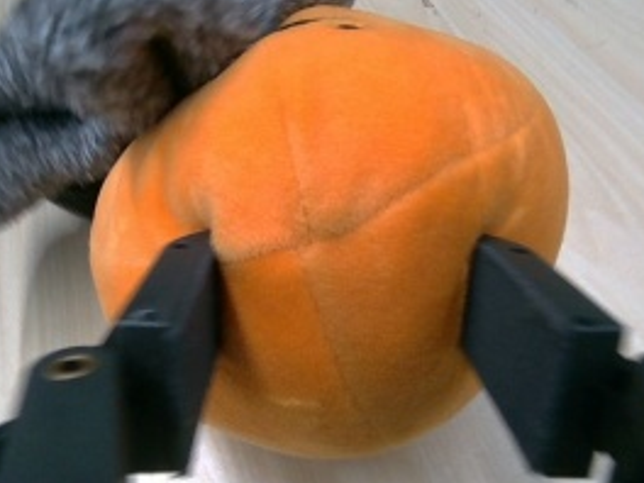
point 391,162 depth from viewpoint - 88mm
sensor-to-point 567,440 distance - 75mm
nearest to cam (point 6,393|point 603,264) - Point 6,393
